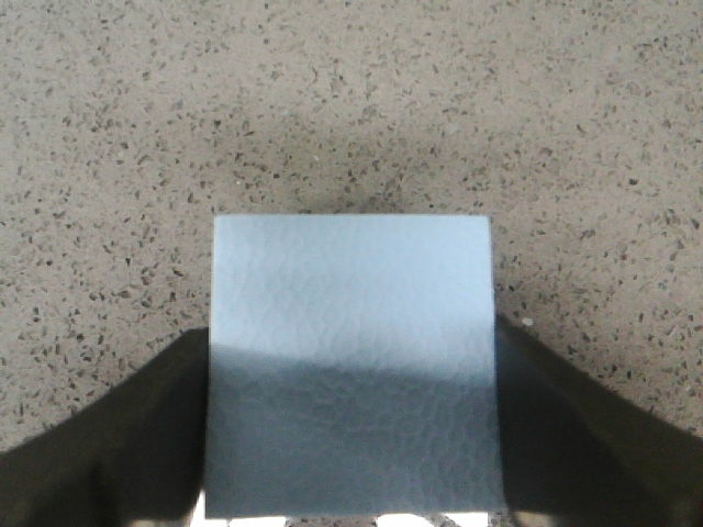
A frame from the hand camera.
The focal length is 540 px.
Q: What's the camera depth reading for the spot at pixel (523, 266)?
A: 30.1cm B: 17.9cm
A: B
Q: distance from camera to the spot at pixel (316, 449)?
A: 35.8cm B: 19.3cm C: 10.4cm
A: C
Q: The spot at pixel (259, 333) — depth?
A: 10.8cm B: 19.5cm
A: A
